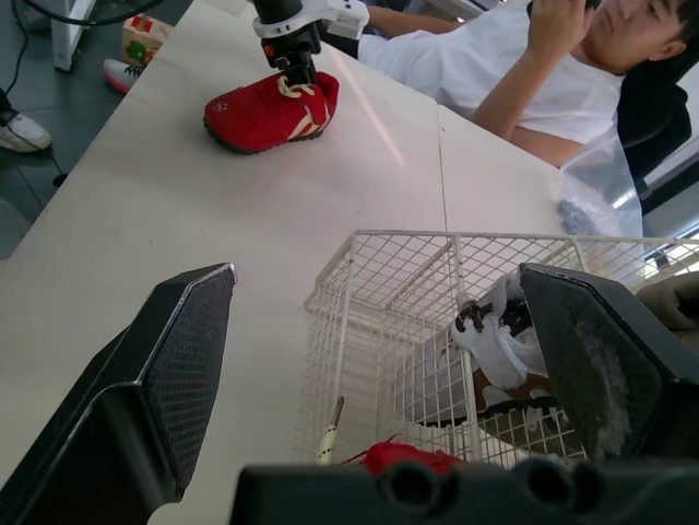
The person @ (524,77) is more remote from the camera than the spot at (103,181) by 42 cm.
The spot at (31,141) is more remote from the camera than the spot at (200,294) by 107 cm.
The spot at (425,38) is more remote from the camera than the spot at (239,505) by 91 cm.
Relative to the camera, the spot at (141,422) sits at a depth of 6 cm.
